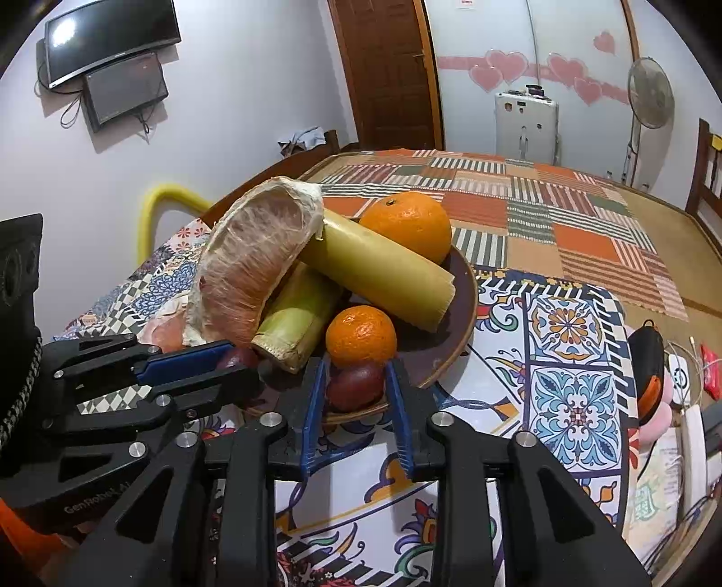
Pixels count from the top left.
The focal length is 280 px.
- Could you work out the distance between the patterned cloth @ 573,361 and the spot at pixel 553,127?
- Approximately 156.5 cm.
- If you stretched a string from the spot at pixel 279,386 straight to the small orange @ 361,335, how long would it be?
- Roughly 5.7 cm in a straight line.
- How far off is the spot at pixel 490,202 from the spot at pixel 335,432?
- Looks like 71.9 cm.
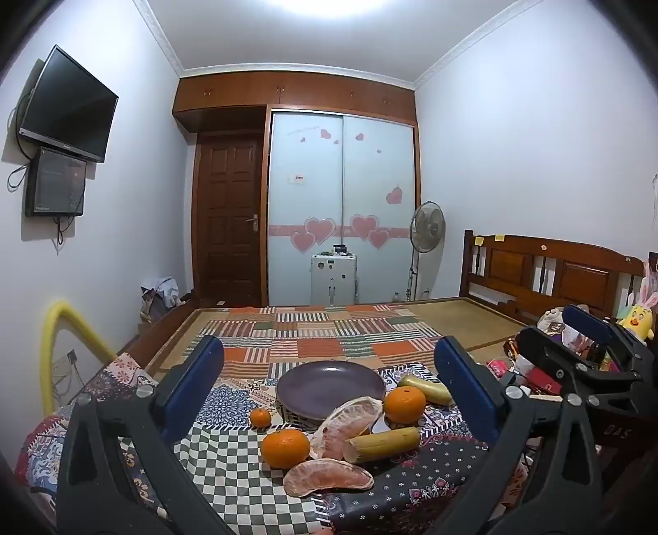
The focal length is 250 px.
- Could you work out the distance between the spot at pixel 124,292 and the patterned cloth @ 222,457?
- Approximately 170.6 cm.
- If you stretched a string from the spot at pixel 266,319 straight to the spot at pixel 311,247, how long would it be?
- Roughly 111.9 cm in a straight line.
- How far off is the spot at pixel 309,228 from the spot at pixel 186,104?
- Looks like 182.9 cm.
